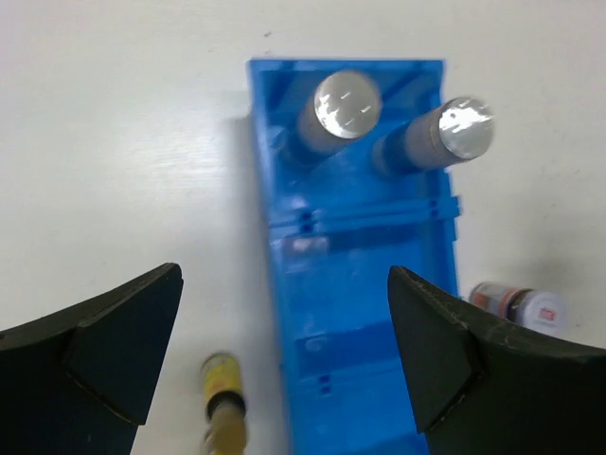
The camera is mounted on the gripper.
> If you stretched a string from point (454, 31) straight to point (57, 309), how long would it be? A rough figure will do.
605 mm
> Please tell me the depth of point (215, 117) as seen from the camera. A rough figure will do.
430 mm
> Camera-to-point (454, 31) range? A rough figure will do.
510 mm
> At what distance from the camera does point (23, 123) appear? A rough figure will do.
383 mm
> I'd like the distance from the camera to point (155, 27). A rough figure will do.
415 mm
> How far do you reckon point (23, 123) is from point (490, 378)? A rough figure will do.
469 mm
